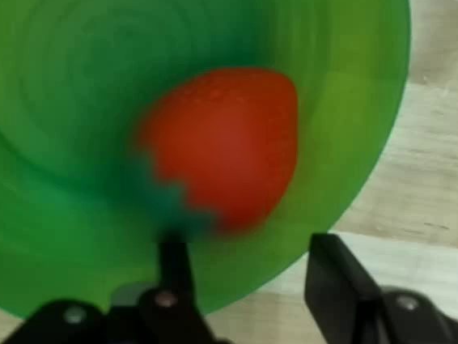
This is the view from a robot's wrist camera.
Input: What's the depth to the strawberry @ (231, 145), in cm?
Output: 15.7
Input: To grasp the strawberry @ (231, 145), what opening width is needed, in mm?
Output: 42
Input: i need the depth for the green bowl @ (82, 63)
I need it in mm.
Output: 181
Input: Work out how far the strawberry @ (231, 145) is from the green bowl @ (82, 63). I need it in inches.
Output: 2.2
